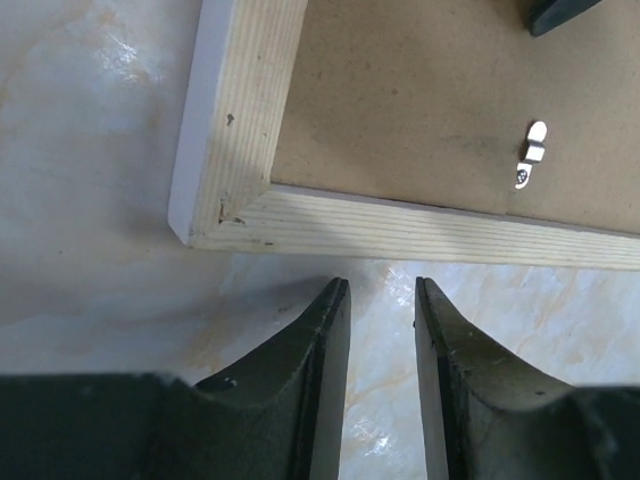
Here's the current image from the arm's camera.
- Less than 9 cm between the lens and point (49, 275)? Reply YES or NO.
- NO
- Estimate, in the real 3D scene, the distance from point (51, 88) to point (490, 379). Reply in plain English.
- Close to 10.0 cm.
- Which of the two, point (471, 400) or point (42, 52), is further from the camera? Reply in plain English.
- Point (42, 52), I'd say.
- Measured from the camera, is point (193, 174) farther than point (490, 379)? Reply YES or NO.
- YES
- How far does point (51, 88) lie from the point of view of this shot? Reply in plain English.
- It's roughly 10.4 cm from the lens.
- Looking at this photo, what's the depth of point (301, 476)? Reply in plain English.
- It's 6.8 cm away.
